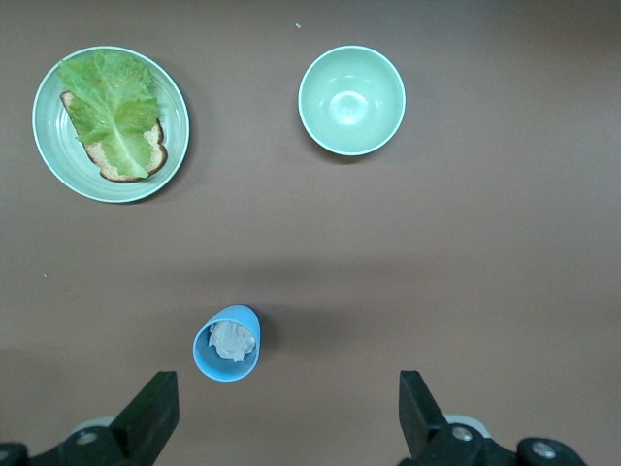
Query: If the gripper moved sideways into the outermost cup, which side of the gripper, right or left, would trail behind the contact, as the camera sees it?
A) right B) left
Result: A
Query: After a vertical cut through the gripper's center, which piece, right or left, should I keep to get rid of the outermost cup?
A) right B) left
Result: A
